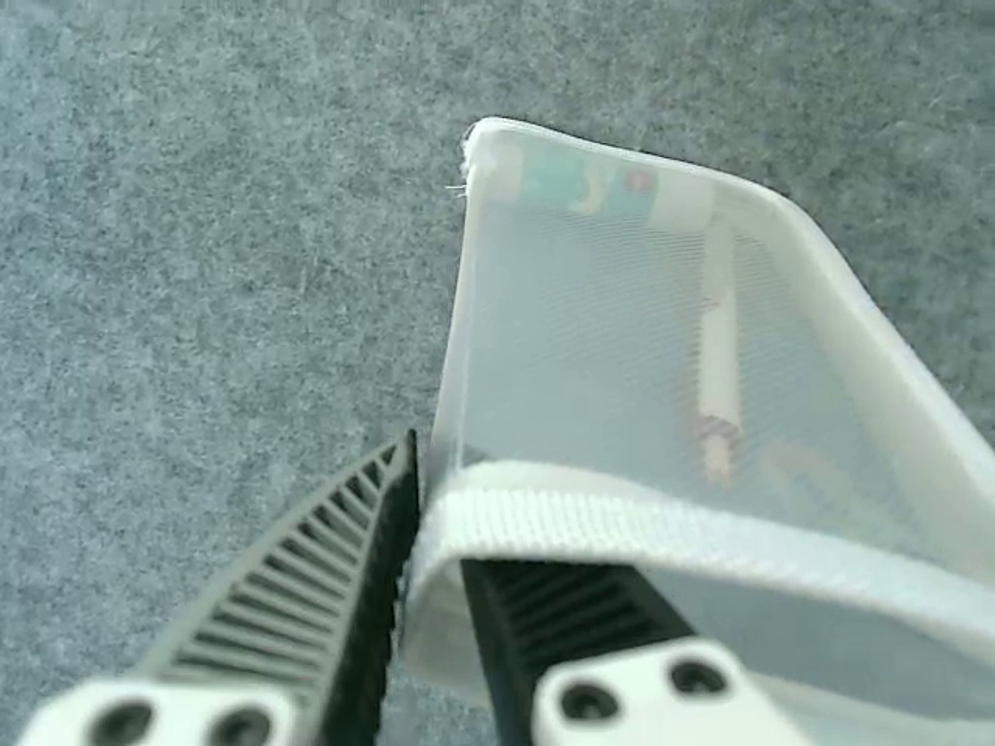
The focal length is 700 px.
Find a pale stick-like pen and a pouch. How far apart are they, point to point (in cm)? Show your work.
Pale stick-like pen: at (717, 366), depth ≈ 23.1 cm
Pouch: at (622, 327), depth ≈ 23.8 cm
Difference across the image ≈ 3.3 cm
Depth difference = 23.8 - 23.1 = 0.7 cm
Total distance = √(difference across the image² + depth difference²) = √(3.3² + 0.7²) = 3.4 cm
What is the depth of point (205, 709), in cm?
7.1
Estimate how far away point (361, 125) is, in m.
0.26
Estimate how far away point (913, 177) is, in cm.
25.9
